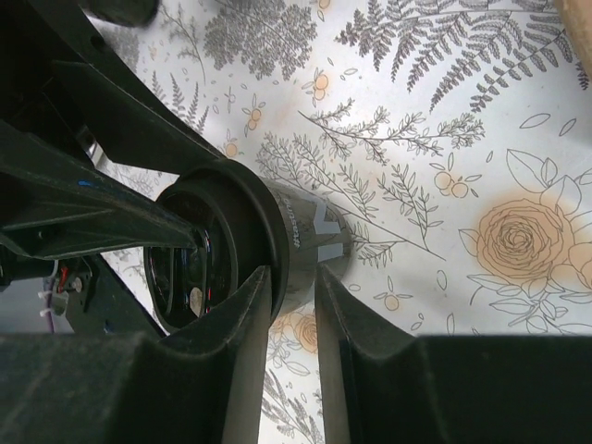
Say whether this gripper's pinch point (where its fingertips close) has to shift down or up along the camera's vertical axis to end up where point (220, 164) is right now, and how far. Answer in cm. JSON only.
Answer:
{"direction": "up", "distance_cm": 4.7}

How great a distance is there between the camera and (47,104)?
167 mm

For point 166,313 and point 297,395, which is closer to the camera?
point 166,313

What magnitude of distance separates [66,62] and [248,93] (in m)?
0.147

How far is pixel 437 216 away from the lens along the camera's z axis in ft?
0.659

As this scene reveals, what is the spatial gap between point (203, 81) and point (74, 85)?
168 mm

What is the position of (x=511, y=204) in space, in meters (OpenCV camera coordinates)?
(0.107, -0.011, 0.179)

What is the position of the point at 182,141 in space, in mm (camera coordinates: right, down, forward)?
(-55, -40, 174)

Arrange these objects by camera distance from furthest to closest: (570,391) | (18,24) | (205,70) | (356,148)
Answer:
(205,70)
(356,148)
(18,24)
(570,391)

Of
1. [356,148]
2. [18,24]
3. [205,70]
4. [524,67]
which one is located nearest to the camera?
[18,24]

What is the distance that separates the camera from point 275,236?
0.487ft

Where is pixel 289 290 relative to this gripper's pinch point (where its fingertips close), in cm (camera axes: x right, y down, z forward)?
(-0.1, 0.9, 1.1)

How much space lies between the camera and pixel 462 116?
19.2 cm

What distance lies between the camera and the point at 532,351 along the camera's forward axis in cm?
3.3

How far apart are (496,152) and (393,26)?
0.097 m

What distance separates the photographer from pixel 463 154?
0.630ft

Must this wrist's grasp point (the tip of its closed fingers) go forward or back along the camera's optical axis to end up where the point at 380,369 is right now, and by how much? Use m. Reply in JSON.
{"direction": "back", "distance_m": 0.105}

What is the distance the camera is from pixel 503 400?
30 millimetres

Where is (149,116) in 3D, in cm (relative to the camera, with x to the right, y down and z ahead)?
(-6.8, -5.1, 16.7)

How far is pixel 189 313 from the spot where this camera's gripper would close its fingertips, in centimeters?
5.7

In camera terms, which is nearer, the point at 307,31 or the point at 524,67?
the point at 524,67

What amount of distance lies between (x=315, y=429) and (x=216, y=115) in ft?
0.842

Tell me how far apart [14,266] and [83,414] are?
0.534 m

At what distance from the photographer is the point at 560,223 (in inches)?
6.60

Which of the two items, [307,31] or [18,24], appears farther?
[307,31]

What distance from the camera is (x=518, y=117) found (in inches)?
6.95

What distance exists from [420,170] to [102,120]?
0.554 ft
